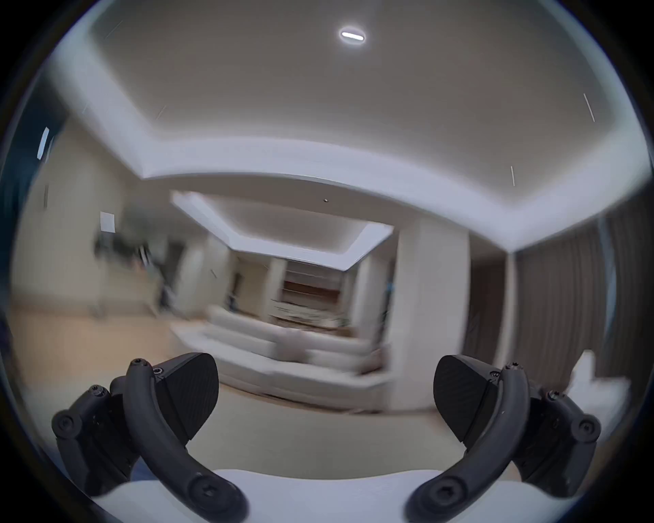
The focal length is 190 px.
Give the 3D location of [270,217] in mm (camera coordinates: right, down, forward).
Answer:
(-1204, -956, 3964)

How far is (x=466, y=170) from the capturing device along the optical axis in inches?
65.16

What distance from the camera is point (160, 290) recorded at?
12.630 feet

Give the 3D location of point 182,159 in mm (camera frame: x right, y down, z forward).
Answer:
(-1929, -1379, 1866)

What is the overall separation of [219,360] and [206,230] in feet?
12.27

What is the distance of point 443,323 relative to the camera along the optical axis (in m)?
1.93

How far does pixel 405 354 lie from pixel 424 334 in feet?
1.04

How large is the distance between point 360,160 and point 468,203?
1668 mm

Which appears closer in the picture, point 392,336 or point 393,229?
point 392,336

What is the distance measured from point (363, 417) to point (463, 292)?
1.92 meters

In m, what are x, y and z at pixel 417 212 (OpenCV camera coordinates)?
(1.100, -0.612, 2.155)

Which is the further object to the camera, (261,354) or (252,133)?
(261,354)

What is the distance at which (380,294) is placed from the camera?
4.04 m

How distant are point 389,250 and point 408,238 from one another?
56.09 inches

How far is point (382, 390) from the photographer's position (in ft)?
5.96

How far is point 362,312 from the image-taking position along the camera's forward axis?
3919 mm

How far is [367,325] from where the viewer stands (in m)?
3.87

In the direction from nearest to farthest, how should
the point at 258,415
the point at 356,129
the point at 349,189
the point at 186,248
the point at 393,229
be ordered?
the point at 258,415 → the point at 356,129 → the point at 349,189 → the point at 393,229 → the point at 186,248

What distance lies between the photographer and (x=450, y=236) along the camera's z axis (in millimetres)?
2155

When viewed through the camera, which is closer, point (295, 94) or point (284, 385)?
point (295, 94)

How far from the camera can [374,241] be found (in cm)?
349.8

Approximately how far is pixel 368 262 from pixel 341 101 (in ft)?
10.76

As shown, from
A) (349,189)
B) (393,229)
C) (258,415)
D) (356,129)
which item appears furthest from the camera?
(393,229)
